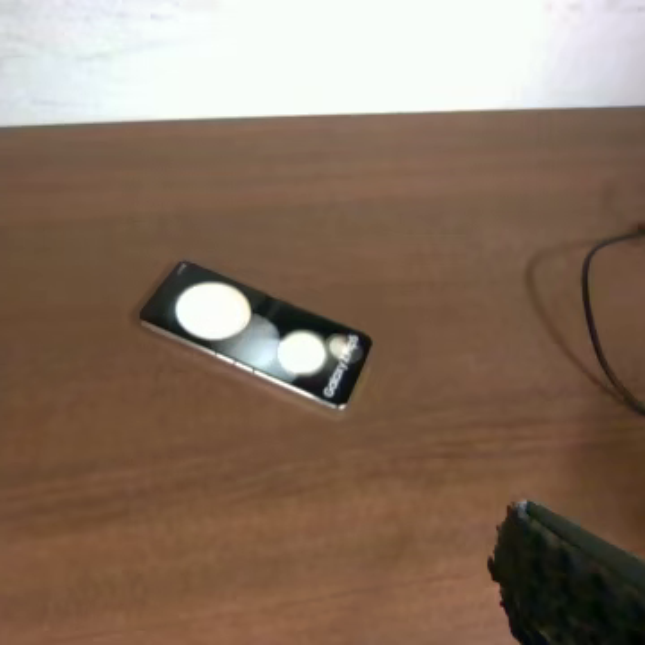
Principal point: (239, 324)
1. What is the position of the phone in millimeters, measured from the camera along the axes x forward, y right, z down?
(431, 30, 14)
